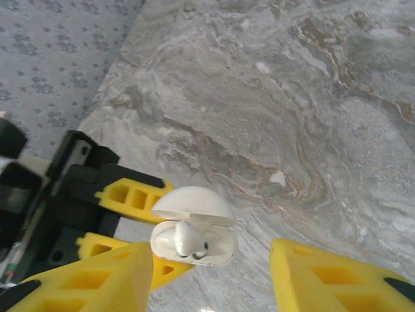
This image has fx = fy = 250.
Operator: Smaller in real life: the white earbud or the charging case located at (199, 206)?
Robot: white earbud
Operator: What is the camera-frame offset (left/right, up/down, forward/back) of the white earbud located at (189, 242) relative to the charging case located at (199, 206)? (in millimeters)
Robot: 5 to the left, 17 down, 7 back
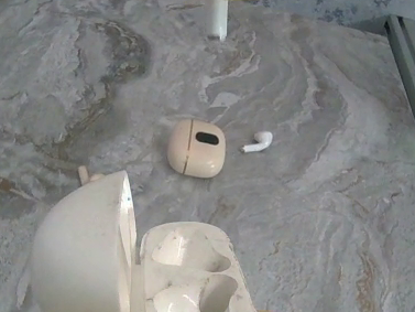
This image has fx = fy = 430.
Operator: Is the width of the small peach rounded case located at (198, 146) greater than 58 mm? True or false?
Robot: false
